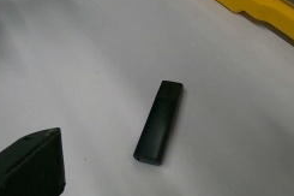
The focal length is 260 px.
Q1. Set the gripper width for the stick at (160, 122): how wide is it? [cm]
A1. 1.7

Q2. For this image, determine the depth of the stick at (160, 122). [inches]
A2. 6.7

